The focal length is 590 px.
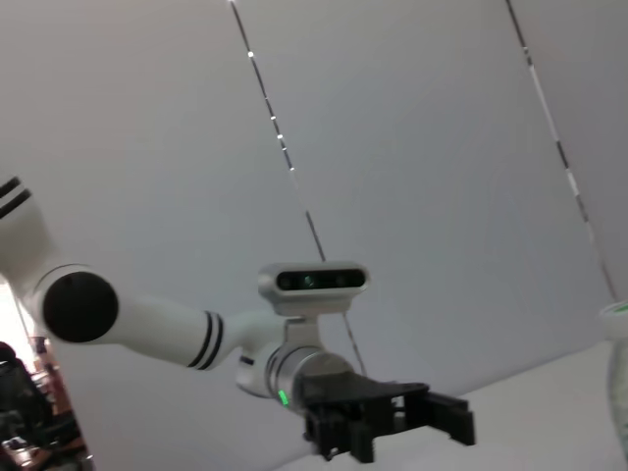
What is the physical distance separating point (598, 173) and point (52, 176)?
772 millimetres

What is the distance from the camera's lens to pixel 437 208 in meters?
0.901

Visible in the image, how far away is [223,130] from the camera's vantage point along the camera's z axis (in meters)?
0.869

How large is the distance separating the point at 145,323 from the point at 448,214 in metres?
0.540

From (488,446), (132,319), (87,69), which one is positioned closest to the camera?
(132,319)

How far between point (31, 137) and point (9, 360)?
183.4 cm

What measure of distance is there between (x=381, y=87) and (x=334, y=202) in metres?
0.185

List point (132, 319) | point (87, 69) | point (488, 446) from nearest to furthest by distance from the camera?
point (132, 319) → point (488, 446) → point (87, 69)

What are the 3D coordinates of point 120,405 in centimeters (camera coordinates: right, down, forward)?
(-28.8, 24.3, 86.0)

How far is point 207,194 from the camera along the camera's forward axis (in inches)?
34.24

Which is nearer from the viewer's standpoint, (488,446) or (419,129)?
(488,446)

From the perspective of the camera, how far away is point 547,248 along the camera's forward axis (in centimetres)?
91.4

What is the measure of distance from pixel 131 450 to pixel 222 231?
0.341 m

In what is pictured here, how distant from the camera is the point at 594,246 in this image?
0.919m

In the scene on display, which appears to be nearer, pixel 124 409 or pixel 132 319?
pixel 132 319

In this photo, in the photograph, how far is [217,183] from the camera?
2.856 feet

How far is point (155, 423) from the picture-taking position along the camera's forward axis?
866 mm

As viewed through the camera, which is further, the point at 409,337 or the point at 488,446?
the point at 409,337

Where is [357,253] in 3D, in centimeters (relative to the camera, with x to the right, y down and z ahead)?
(5.6, 2.5, 89.3)

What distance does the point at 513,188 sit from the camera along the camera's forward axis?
90.9 centimetres

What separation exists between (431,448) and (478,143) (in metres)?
0.448

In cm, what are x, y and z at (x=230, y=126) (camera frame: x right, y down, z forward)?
(-13.3, -16.2, 87.0)

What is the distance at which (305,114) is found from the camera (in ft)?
2.890
